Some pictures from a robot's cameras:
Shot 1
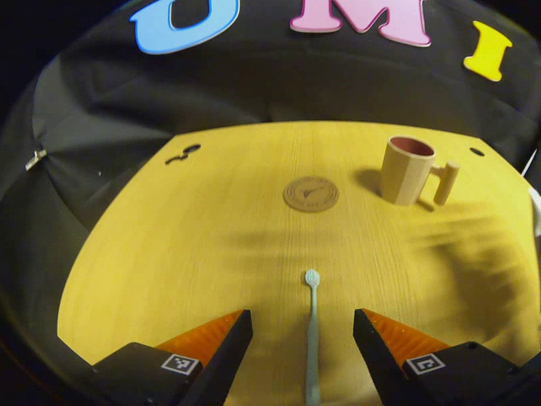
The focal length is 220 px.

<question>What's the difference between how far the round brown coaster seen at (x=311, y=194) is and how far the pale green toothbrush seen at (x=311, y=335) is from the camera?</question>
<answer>0.180 m.</answer>
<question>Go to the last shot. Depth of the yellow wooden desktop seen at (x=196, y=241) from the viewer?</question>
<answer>0.302 m.</answer>
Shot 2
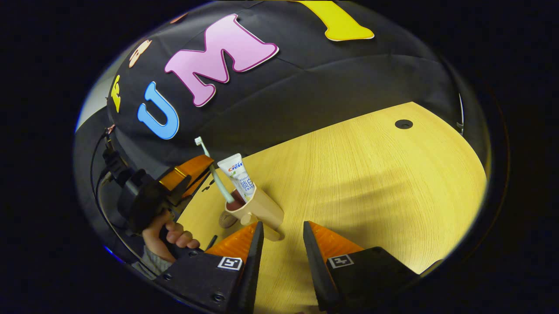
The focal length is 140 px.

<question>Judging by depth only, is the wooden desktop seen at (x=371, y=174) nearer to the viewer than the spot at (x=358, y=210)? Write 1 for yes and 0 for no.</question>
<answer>0</answer>
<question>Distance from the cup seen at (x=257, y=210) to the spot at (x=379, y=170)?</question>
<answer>0.224 m.</answer>
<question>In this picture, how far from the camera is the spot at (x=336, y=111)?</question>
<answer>0.401 m.</answer>
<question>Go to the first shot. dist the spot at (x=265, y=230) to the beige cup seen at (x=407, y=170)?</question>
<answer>0.225 m.</answer>
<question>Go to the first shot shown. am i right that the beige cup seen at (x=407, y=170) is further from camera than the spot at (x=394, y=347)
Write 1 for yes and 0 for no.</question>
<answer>1</answer>
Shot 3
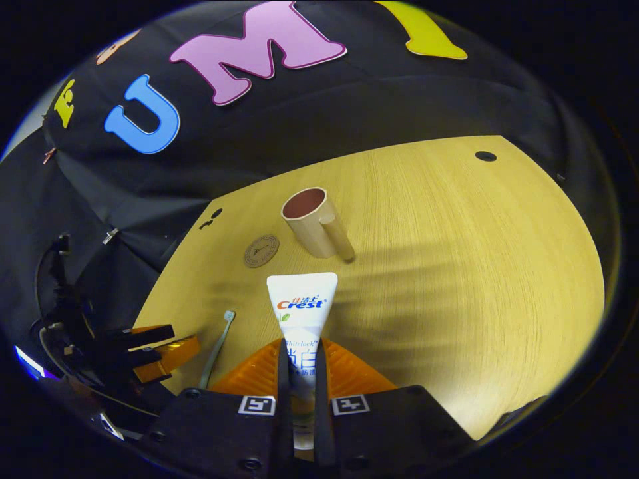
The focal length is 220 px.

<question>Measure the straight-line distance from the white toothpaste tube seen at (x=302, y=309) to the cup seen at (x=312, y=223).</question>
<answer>0.173 m.</answer>
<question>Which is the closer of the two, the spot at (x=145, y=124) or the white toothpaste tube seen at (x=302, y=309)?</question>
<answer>The white toothpaste tube seen at (x=302, y=309).</answer>
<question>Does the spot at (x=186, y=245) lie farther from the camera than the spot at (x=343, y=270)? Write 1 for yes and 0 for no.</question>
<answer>1</answer>
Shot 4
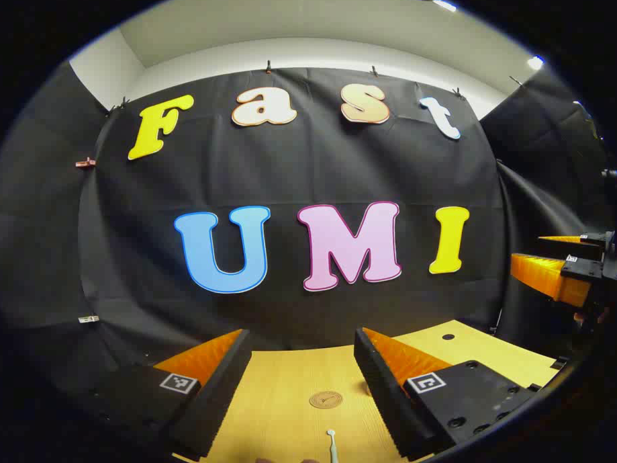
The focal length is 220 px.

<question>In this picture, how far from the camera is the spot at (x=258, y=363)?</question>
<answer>0.644 m.</answer>
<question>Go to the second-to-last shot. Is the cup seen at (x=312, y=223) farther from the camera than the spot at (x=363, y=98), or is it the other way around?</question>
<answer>The spot at (x=363, y=98).</answer>
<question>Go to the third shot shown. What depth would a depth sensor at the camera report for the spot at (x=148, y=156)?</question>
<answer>0.523 m.</answer>
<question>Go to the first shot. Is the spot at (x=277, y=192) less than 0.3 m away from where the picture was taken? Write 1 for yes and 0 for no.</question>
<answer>0</answer>
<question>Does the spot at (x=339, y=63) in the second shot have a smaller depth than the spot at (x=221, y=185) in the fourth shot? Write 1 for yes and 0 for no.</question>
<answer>1</answer>
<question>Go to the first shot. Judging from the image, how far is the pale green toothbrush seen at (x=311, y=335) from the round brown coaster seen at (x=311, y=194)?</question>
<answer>0.248 m.</answer>
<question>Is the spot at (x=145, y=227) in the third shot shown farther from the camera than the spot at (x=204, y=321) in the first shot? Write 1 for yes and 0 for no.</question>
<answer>1</answer>
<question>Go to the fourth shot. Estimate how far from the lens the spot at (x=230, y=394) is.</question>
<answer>0.083 m.</answer>
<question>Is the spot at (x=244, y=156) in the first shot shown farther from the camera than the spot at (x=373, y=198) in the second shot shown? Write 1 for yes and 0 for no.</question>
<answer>1</answer>
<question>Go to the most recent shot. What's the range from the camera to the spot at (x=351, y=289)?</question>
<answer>0.724 m.</answer>
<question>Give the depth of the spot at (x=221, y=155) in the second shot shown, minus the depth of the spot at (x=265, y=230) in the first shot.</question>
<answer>0.351 m.</answer>
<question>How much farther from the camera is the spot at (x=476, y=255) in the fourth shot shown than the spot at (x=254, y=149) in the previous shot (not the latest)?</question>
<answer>0.177 m.</answer>
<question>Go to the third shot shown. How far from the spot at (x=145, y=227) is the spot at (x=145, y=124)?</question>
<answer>0.582 m.</answer>
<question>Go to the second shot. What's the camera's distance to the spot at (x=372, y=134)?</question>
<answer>0.287 m.</answer>
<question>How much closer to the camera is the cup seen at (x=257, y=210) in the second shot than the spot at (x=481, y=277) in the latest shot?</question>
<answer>0.547 m.</answer>
